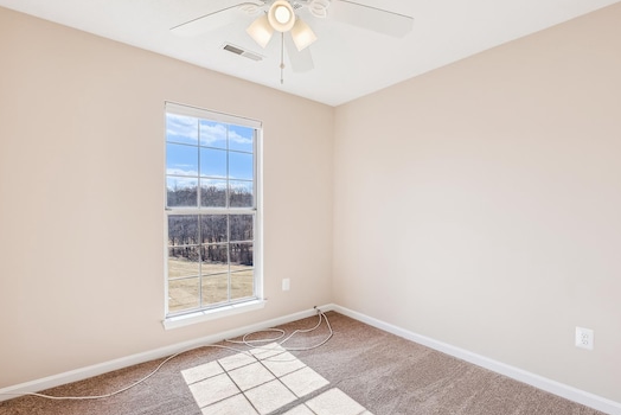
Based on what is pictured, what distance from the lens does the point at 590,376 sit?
1.84 m

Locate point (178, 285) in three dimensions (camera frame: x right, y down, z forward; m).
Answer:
(-1.13, 0.67, 2.82)

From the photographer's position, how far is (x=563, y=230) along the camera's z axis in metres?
1.96

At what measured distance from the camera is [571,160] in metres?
1.93

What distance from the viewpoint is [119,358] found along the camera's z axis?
2.46 metres

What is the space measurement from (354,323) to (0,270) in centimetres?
280

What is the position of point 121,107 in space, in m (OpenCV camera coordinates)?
(-1.39, -0.74, 2.46)

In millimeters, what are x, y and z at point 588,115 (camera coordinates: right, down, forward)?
(1730, -570, 1858)

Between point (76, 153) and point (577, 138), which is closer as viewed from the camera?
point (577, 138)

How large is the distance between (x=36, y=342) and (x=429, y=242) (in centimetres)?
294

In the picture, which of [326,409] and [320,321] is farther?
[320,321]

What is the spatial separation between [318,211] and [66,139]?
225 cm

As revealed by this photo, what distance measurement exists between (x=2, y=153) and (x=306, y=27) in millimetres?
2008

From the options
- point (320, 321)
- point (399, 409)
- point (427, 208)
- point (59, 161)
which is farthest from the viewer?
point (320, 321)

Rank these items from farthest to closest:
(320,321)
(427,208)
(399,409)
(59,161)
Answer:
(320,321)
(427,208)
(59,161)
(399,409)

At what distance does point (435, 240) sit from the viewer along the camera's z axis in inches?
106

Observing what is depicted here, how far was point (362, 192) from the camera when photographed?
11.1 feet

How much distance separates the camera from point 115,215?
2452 millimetres

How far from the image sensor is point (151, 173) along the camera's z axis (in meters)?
2.60

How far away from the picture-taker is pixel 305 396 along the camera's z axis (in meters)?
2.05

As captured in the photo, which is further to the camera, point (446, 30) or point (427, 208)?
point (427, 208)

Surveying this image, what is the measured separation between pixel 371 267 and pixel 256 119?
189 centimetres

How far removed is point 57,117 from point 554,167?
3325 mm
